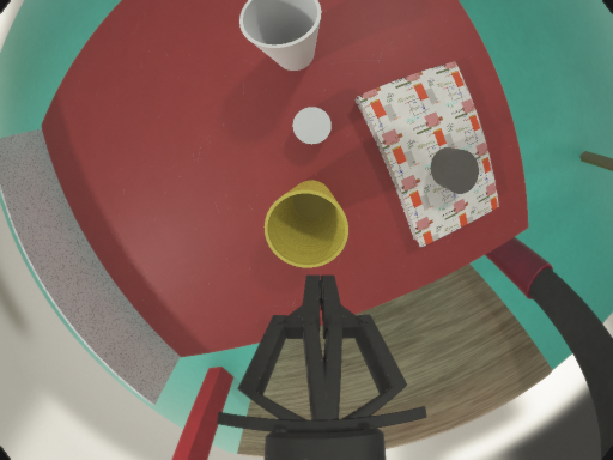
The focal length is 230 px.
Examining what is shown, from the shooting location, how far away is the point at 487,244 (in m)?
0.30

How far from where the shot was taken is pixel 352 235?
1.017ft

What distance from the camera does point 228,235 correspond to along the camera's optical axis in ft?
1.06

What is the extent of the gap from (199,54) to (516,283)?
701mm

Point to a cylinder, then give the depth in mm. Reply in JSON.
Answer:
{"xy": [311, 125], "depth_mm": 226}

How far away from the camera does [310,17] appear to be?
0.492 ft

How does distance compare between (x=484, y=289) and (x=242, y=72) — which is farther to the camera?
(x=484, y=289)

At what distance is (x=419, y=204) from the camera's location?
25.9 centimetres

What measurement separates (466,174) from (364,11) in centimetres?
23.4

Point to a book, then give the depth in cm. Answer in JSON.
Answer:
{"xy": [414, 140], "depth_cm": 23.1}

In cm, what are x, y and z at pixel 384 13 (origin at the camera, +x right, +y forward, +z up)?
(9.8, 18.9, 27.0)

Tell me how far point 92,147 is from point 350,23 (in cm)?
46.0

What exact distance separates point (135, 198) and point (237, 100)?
233 millimetres

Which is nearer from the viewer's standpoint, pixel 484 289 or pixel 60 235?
pixel 60 235

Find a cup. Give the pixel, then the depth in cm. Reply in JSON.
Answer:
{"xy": [307, 225], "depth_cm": 28.2}

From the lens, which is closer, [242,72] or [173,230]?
[242,72]

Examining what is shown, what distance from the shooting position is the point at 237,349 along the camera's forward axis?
1.51 m

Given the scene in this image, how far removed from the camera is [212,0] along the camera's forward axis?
18.8 centimetres

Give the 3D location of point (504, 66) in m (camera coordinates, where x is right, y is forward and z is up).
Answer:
(1.012, 0.663, 0.835)

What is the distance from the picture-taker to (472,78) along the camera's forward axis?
0.21 meters
